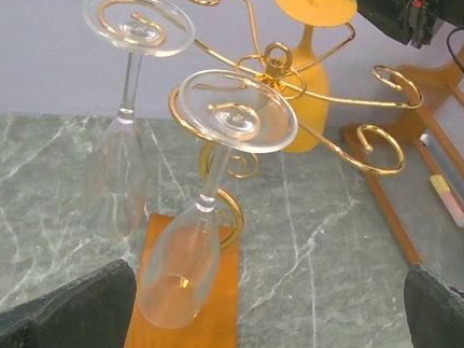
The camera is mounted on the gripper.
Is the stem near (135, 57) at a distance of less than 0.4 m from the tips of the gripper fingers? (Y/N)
Y
